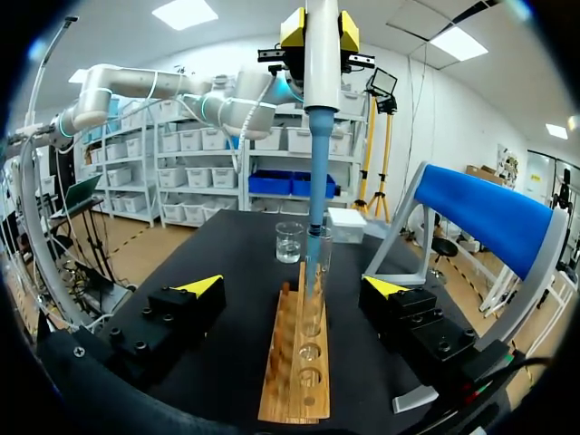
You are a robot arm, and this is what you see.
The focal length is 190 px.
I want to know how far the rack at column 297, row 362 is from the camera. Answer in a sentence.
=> Judging by eye, the rack at column 297, row 362 is 0.14 m from the camera.
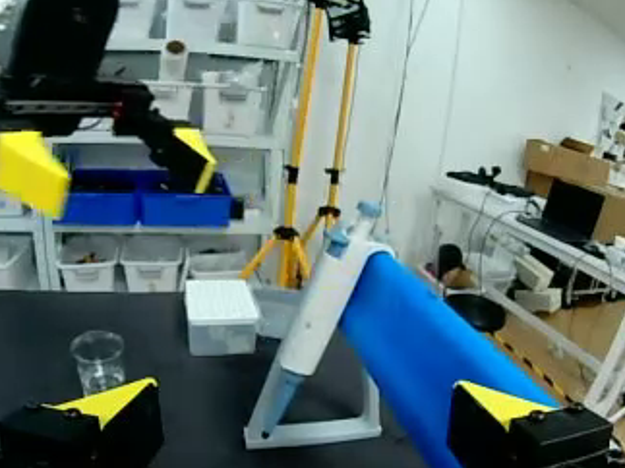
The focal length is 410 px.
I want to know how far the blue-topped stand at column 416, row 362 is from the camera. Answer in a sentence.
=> Judging by eye, the blue-topped stand at column 416, row 362 is 0.22 m from the camera.
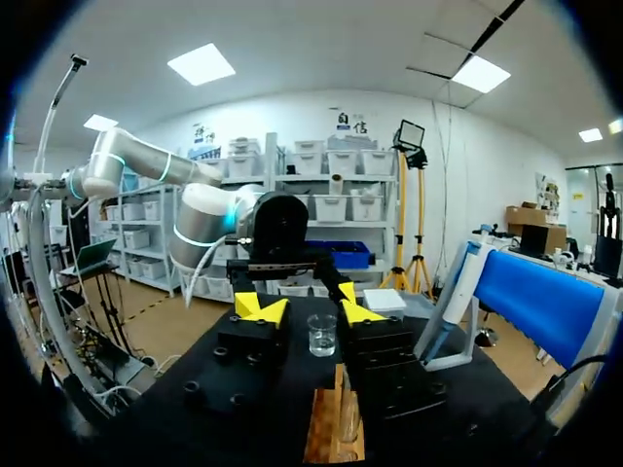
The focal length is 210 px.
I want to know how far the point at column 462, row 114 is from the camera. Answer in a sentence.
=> Judging by eye, the point at column 462, row 114 is 2.09 m from the camera.
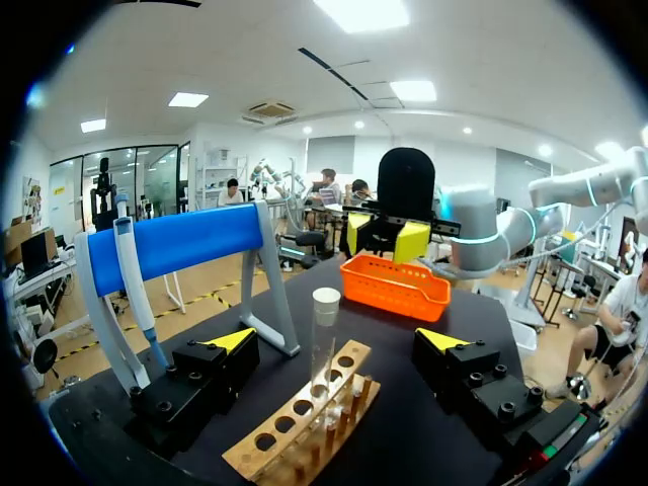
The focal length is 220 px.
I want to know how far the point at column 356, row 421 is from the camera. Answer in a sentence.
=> Judging by eye, the point at column 356, row 421 is 0.23 m from the camera.
